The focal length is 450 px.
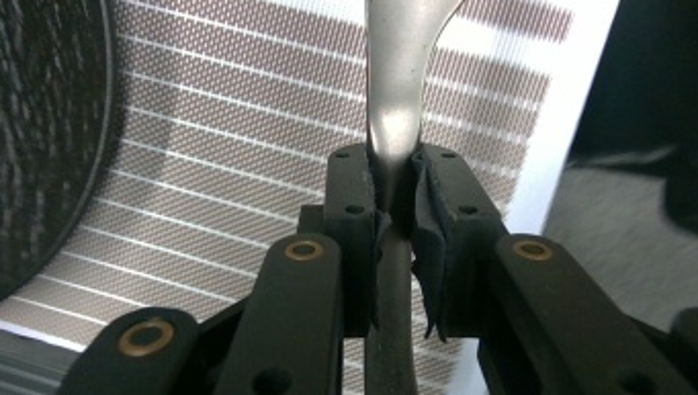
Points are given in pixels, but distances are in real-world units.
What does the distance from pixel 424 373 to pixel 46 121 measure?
17.9 centimetres

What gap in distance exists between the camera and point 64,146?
0.167 metres

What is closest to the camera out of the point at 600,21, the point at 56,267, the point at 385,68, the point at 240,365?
the point at 240,365

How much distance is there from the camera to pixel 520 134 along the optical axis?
0.165m

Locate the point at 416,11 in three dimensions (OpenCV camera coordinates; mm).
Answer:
(14, -38, 89)

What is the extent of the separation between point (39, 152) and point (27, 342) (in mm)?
88

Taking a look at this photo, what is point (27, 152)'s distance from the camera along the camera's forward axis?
17.0cm

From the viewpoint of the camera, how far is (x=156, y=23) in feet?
0.553

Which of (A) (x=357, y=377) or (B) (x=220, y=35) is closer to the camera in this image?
(B) (x=220, y=35)

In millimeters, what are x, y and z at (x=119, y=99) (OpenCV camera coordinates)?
(-89, -38, 175)

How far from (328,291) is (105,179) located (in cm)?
15.1

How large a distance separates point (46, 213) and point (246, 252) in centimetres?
7.7

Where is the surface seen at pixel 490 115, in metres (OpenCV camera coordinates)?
(0.053, -0.031, 0.165)

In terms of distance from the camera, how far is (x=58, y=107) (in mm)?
164

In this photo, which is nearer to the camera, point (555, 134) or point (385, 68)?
point (385, 68)

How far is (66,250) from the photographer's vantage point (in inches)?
7.37

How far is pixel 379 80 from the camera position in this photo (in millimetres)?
96

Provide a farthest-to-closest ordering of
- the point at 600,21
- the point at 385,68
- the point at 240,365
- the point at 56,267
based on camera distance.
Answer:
1. the point at 56,267
2. the point at 600,21
3. the point at 385,68
4. the point at 240,365

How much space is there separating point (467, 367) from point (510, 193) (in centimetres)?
7.6

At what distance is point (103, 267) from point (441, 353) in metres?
0.146

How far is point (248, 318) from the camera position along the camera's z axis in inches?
2.41

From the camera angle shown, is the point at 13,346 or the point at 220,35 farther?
the point at 13,346

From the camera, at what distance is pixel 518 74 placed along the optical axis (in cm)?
16.1
